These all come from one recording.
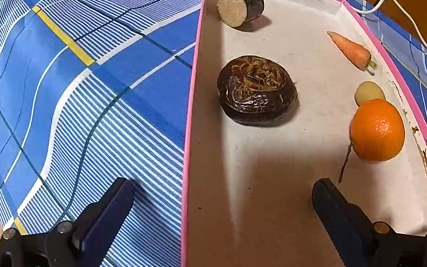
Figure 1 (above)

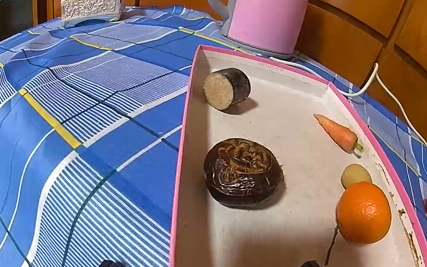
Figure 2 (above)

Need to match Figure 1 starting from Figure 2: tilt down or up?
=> down
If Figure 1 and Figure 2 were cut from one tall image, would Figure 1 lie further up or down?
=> down
